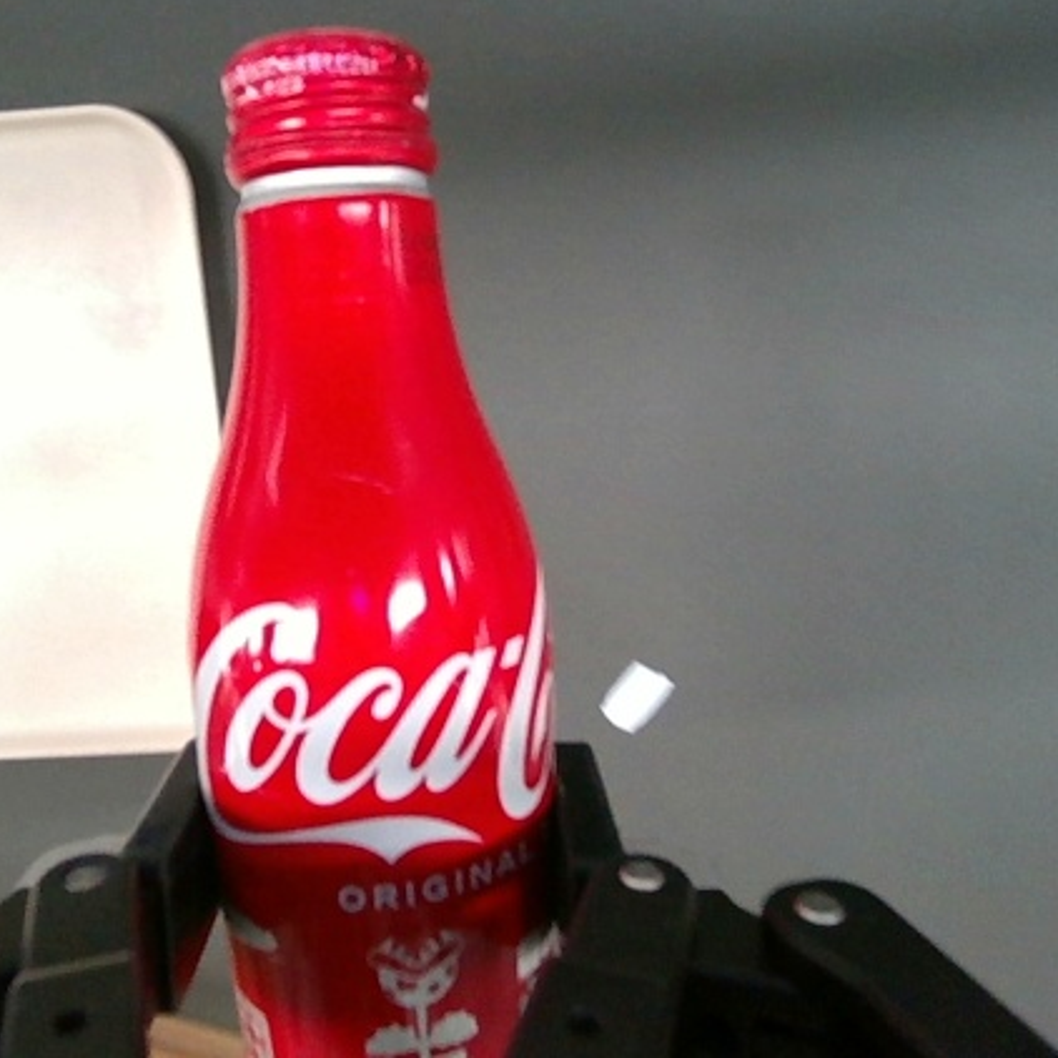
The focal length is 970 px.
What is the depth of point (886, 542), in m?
0.406
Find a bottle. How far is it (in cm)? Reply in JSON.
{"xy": [372, 675], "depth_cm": 11.0}
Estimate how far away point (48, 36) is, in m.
0.368
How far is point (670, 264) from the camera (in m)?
0.383
